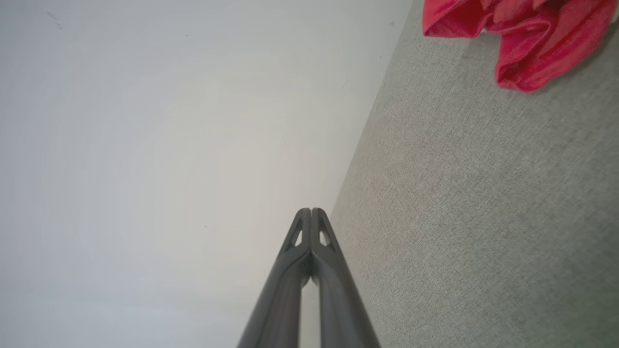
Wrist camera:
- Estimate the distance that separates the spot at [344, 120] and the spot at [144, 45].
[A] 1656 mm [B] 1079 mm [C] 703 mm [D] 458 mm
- D
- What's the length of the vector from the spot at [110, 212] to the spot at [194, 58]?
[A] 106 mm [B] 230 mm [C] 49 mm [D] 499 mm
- D
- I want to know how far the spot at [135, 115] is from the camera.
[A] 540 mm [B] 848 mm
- A
